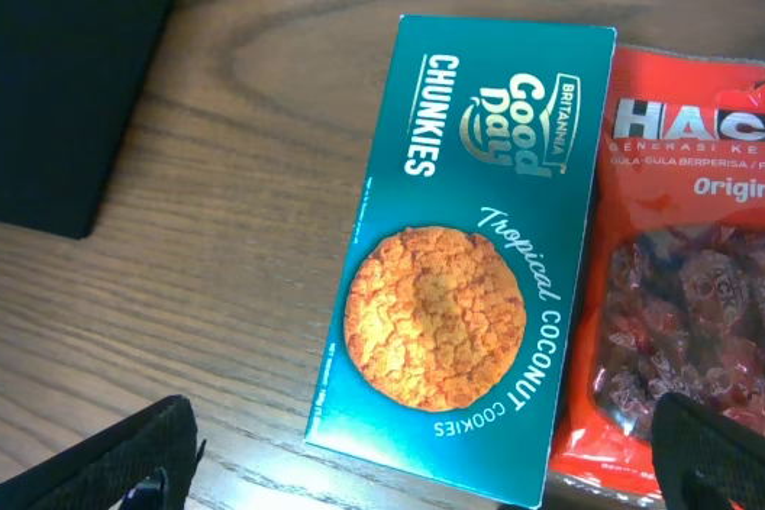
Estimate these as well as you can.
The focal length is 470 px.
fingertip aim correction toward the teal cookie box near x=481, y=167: 22 mm right and 33 mm up.
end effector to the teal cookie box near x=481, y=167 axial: 88 mm.
